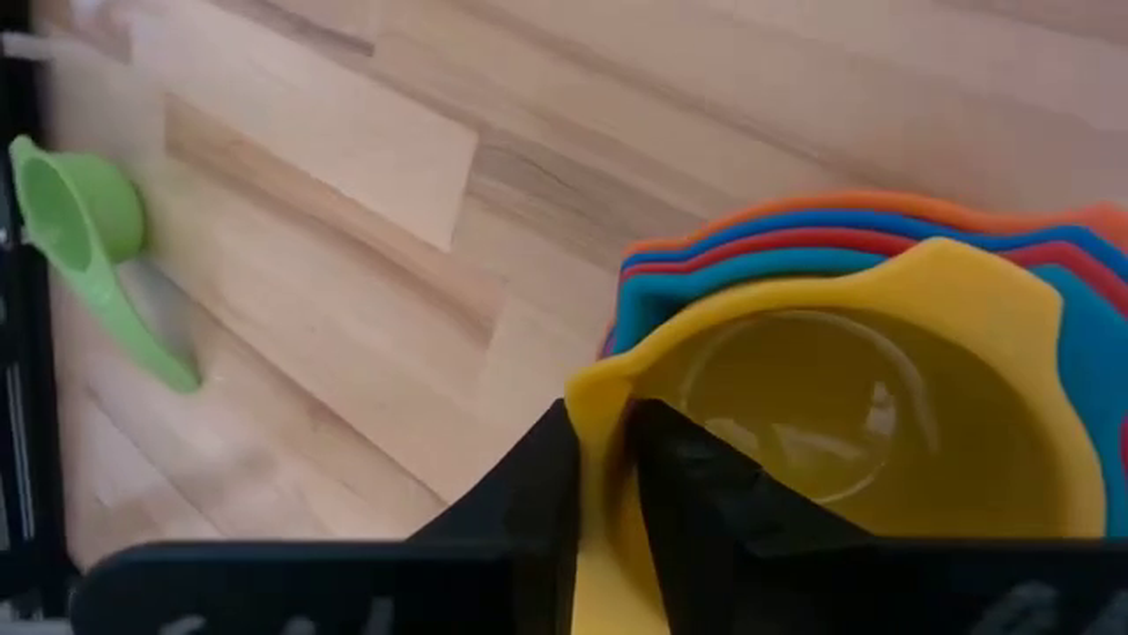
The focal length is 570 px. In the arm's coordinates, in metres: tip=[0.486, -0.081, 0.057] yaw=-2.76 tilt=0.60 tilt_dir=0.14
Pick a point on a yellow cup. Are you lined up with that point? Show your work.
Yellow cup: pixel (866, 397)
Going straight down, the gripper lands at: (712, 352)
Offset right in the image ≈ 0.039 m
Offset up in the image ≈ 0.001 m
Image right, in the arm's axes = (cos(yaw), sin(yaw)) = (cos(-2.76), sin(-2.76)) = (-0.928, -0.372)
Image up, in the arm's axes = (-sin(yaw), cos(yaw)) = (0.372, -0.928)
Move = offset right · image right + offset up · image up = 0.039 · (-0.928, -0.372) + 0.001 · (0.372, -0.928) = (-0.036, -0.015) m
Goal = tip + move = (0.486, -0.081) + (-0.036, -0.015) = (0.450, -0.096) m
Distance to move = √((-0.036)² + (-0.015)²) = 0.039 m
Lined up (within 0.02 m)? 0.039 ≥ 0.02, so no
